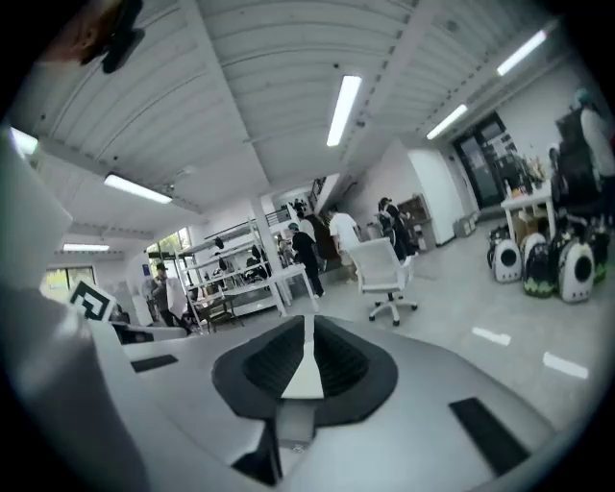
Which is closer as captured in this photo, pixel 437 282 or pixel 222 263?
pixel 437 282

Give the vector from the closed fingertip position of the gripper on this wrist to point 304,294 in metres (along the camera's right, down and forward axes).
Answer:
(-0.131, 1.130, 3.251)

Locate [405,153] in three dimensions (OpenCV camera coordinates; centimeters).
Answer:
(234.5, -226.5, 285.8)

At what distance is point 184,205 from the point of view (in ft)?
8.515

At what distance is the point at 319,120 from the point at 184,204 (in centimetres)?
323.1

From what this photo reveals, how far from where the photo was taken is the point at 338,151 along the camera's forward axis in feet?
10.092

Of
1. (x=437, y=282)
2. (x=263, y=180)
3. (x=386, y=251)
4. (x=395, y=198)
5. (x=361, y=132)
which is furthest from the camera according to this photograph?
(x=395, y=198)

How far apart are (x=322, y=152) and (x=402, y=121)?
77.96 inches

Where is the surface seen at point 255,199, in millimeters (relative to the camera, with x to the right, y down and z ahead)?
(-1338, -1115, 3342)

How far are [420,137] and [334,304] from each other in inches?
187.10

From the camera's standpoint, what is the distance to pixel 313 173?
11.408 ft

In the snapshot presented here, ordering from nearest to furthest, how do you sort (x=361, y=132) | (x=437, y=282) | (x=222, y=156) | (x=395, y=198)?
(x=437, y=282) → (x=222, y=156) → (x=361, y=132) → (x=395, y=198)

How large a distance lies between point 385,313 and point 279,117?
117.36 inches

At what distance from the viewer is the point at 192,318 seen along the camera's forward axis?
2829 mm

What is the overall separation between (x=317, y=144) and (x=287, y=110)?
43.90 inches

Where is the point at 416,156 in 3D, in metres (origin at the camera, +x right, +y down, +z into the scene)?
(2.673, -2.231, 2.823)

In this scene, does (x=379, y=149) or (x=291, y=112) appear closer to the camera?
(x=291, y=112)

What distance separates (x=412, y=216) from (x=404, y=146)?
5.874 feet

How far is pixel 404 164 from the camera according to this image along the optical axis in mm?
3034

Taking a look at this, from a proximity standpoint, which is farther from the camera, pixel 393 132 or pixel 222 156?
pixel 393 132

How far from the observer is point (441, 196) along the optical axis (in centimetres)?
281.8

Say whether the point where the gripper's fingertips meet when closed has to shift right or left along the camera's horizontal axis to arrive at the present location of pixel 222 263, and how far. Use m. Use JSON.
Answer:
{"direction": "left", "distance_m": 1.790}

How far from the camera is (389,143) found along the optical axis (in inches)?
123.05

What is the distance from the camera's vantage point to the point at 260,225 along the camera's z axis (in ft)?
10.949

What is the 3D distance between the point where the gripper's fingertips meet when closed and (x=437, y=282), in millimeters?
2351

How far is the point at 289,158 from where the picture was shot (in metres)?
2.789

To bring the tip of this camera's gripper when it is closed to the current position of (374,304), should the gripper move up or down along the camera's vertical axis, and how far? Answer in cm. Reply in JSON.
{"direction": "down", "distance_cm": 76.3}
